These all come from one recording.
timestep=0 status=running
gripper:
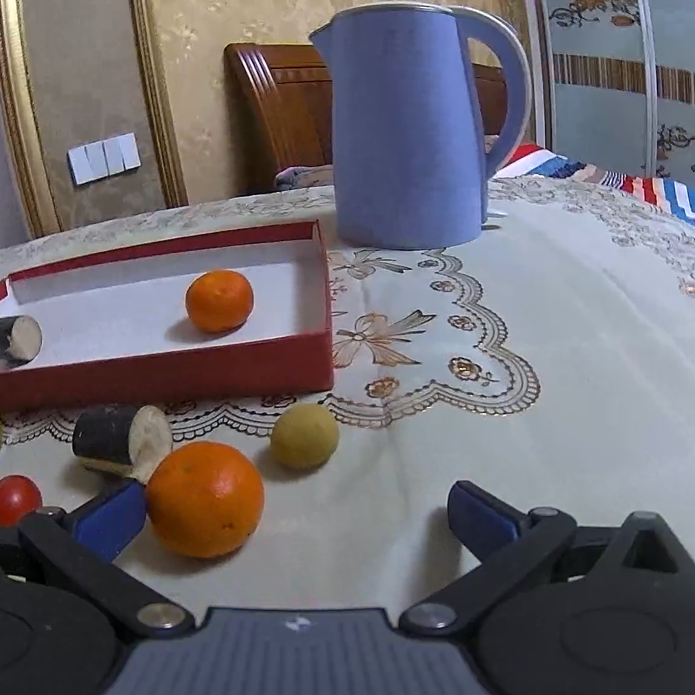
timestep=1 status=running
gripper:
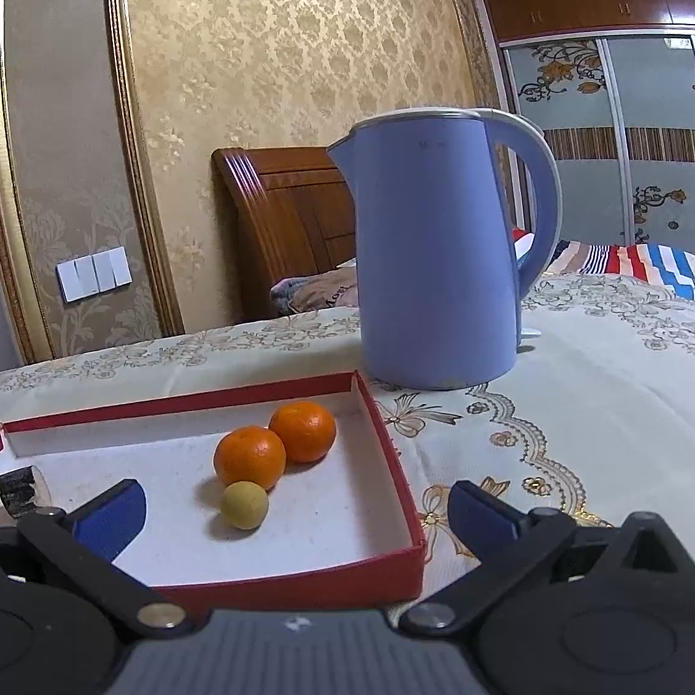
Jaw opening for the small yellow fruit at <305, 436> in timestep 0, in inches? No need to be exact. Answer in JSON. {"value_in": 1}
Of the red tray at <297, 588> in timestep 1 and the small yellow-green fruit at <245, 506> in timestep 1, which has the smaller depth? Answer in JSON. {"value": "red tray"}
